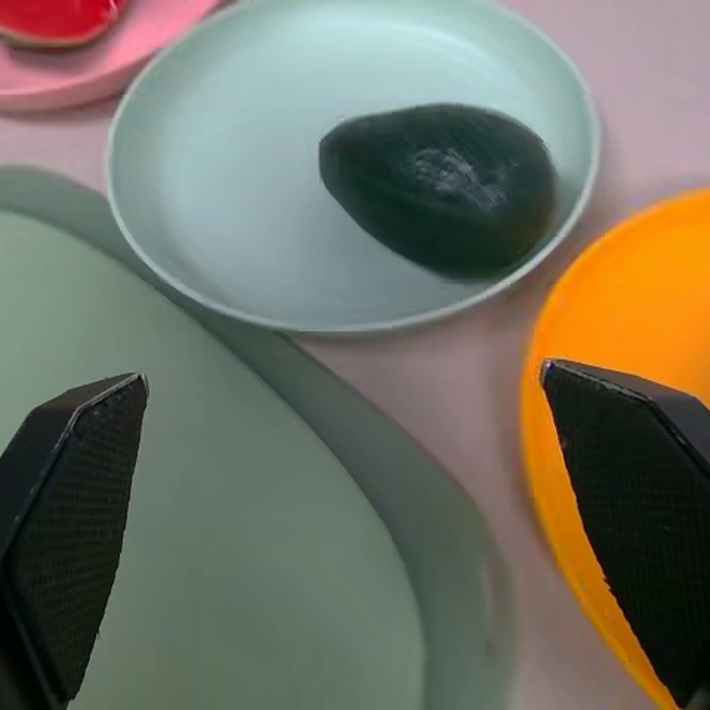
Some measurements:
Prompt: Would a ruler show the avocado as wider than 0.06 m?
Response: yes

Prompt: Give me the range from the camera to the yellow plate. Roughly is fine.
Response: The distance between the camera and the yellow plate comes out to 0.20 m.

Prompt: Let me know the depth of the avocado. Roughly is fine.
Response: The image puts the avocado at a depth of 0.19 m.

